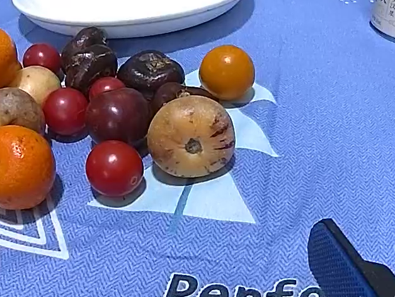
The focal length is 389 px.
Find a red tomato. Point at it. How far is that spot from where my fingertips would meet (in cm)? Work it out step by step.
Where the fingertips would meet: pixel (157, 222), depth ≈ 12.9 cm
Red tomato: pixel (114, 168), depth ≈ 19.8 cm
Ahead = object depth - fingertip depth = 19.8 - 12.9 = 6.9 cm
Right of the fingertips ≈ -2.2 cm
Down from the fingertips ≈ -0.9 cm
Straight-line distance = √(ahead² + right² + down²) = √(6.9² + (-2.2)² + (-0.9)²) = 7.3 cm
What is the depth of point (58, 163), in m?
0.236
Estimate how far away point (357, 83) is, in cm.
28.0
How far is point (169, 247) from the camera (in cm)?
18.1
